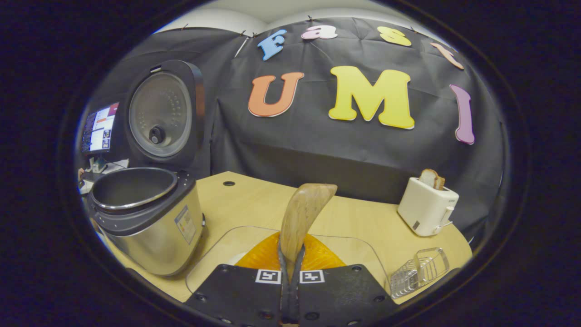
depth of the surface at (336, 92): 53.9 centimetres
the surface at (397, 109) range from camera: 42.5 centimetres
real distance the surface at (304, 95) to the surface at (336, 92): 15.6 centimetres
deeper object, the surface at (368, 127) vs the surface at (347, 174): the surface at (347, 174)
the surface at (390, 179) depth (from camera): 52.3 centimetres
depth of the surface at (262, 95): 72.5 centimetres
